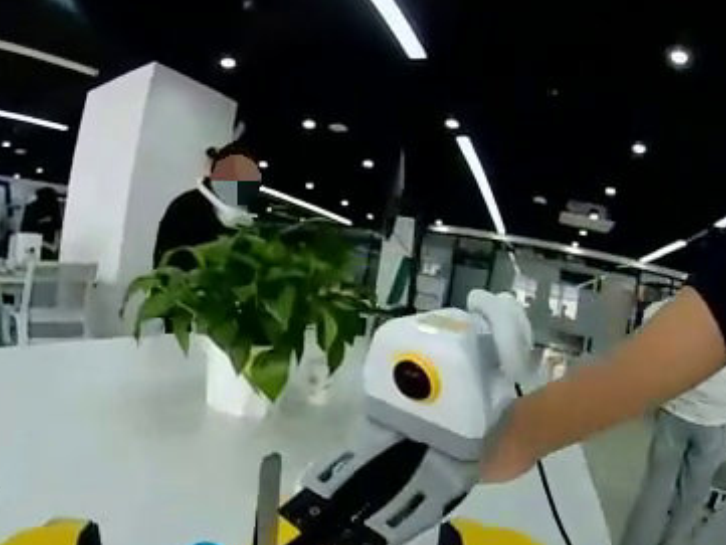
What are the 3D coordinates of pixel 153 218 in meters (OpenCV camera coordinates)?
(-1.609, -0.469, 3.032)

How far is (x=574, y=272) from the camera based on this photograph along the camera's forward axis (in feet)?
17.529

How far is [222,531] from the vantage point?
0.327 m

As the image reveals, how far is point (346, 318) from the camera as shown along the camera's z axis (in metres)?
0.628

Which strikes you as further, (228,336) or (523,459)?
(228,336)

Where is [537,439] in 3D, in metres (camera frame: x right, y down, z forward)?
(0.119, 0.101, 0.245)

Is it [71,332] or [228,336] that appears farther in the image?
[71,332]

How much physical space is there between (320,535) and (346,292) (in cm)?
49.1

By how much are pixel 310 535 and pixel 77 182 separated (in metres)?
3.915

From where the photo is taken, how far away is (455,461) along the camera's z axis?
20.2cm

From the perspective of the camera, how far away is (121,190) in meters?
2.832

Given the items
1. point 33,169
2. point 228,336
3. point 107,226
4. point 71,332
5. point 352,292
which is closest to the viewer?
point 228,336

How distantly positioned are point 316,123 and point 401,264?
2870mm

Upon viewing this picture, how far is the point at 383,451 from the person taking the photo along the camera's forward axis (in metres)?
0.218

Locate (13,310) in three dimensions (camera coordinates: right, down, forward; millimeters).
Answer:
(-2036, 157, 1875)

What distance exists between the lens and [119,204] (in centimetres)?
281.9

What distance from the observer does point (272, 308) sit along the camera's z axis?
1.775 ft

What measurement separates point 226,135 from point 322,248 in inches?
135.77

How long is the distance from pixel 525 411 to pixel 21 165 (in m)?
6.406

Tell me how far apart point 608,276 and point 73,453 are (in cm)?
608.3

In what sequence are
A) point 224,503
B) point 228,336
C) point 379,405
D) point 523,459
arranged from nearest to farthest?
point 379,405 < point 523,459 < point 224,503 < point 228,336

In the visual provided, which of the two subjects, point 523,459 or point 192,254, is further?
point 192,254

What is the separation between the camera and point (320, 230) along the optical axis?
683 millimetres
